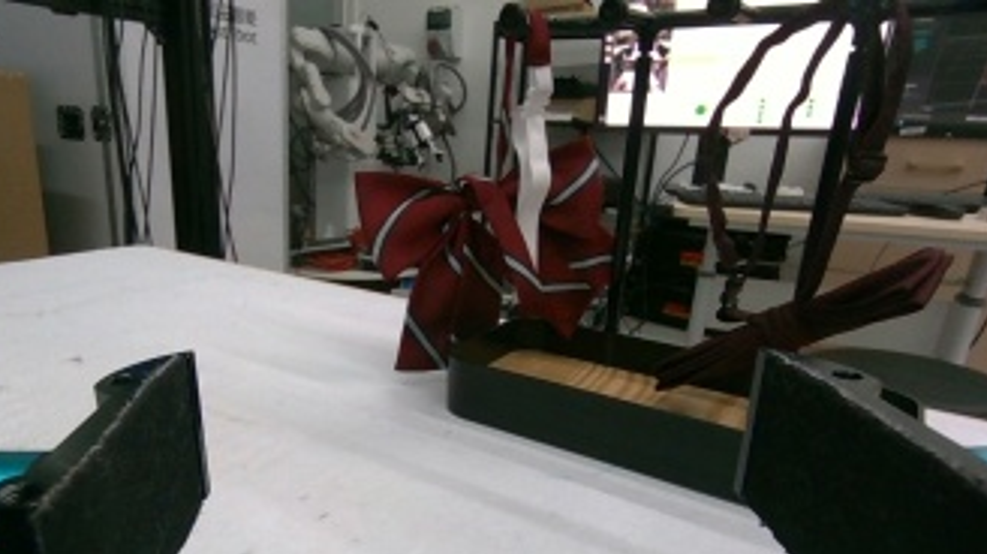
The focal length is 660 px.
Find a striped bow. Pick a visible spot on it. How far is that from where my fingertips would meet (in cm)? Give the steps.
Where the fingertips would meet: pixel (456, 397), depth ≈ 11.2 cm
Striped bow: pixel (440, 230), depth ≈ 34.0 cm
Ahead = object depth − fingertip depth = 34.0 − 11.2 = 22.8 cm
Right of the fingertips ≈ 1.0 cm
Down from the fingertips ≈ -7.4 cm
Straight-line distance = √(ahead² + right² + down²) = √(22.8² + 1.0² + (-7.4)²) = 24.0 cm
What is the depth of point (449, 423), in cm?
31.7
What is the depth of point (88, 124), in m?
2.04
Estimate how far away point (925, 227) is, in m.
1.19
